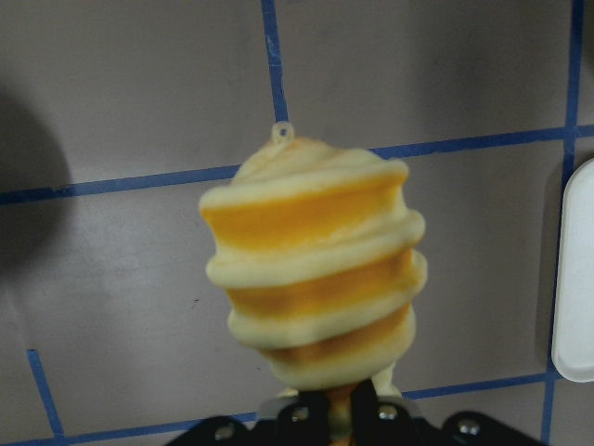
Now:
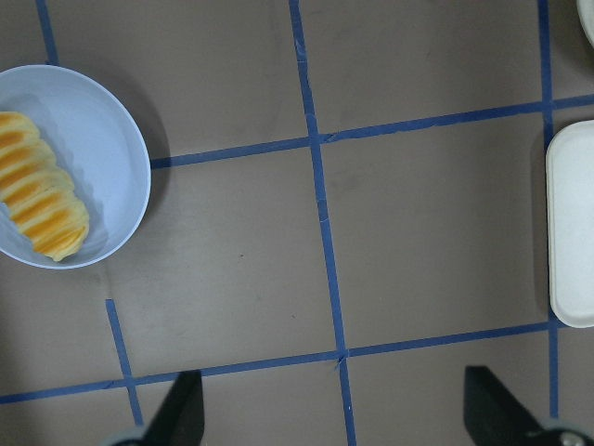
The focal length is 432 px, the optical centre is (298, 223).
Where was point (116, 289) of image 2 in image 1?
[39, 338]
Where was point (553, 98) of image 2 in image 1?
[578, 123]
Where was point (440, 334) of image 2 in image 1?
[426, 387]
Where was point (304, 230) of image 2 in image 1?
hidden
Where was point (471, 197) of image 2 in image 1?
[472, 237]
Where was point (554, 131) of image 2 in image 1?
[576, 163]
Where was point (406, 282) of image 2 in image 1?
hidden
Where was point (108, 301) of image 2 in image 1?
[30, 351]
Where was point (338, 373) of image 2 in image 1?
hidden
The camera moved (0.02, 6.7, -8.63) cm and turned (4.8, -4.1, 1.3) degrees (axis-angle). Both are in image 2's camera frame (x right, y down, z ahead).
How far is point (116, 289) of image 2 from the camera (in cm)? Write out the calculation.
Match in image 1: (39, 338)
Lens distortion: small
Without the rotation = (39, 338) rotated by (-4.8, 4.1, -1.3) degrees = (76, 378)
Shift in y = 378 - 289 = 89 px
Pixels from centre = 378 - 223 = 155 px
Depth = (focal length * move down - pixels from centre * move ahead) / shift = (432 * 6.7 - 155 * (-8.63)) / 89 = (2894.4 - (-1337.65)) / 89 = 4232.05 / 89 = 47.6 cm
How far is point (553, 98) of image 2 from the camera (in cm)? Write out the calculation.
Match in image 1: (578, 123)
Lens distortion: small
Without the rotation = (578, 123) rotated by (-4.8, 4.1, -1.3) degrees = (617, 150)
Shift in x = 617 - 553 = 64 px
Pixels from centre = 617 - 298 = 319 px
Depth = (focal length * move right - pixels from centre * move ahead) / shift = (432 * 0.02 - 319 * (-8.63)) / 64 = (8.64 - (-2752.97)) / 64 = 2761.61 / 64 = 43.2 cm
